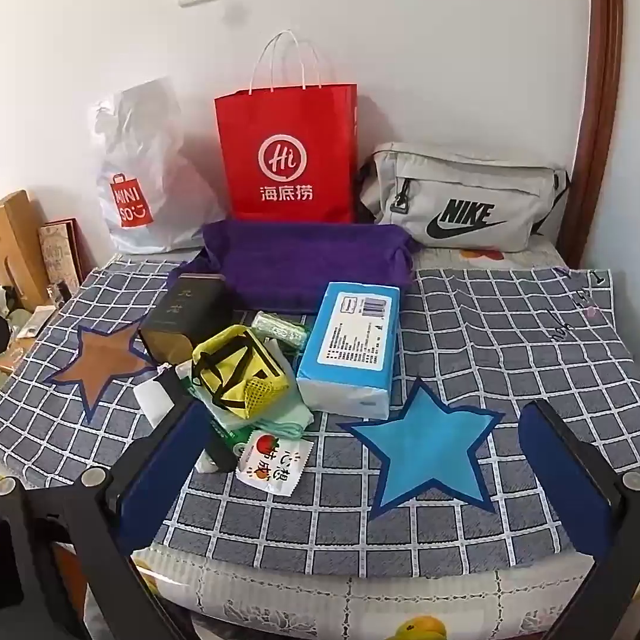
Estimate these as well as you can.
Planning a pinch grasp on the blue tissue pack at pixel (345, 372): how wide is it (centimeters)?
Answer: I'd put it at 9.1 cm.
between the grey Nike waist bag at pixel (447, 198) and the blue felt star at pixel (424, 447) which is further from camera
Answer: The grey Nike waist bag, by depth.
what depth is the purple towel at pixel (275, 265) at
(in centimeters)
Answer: Estimated at 58.7 cm.
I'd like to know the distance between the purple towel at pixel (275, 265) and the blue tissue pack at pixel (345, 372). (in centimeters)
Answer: About 30.1 cm apart.
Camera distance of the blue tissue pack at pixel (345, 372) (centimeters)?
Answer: Somewhere near 34.4 cm.
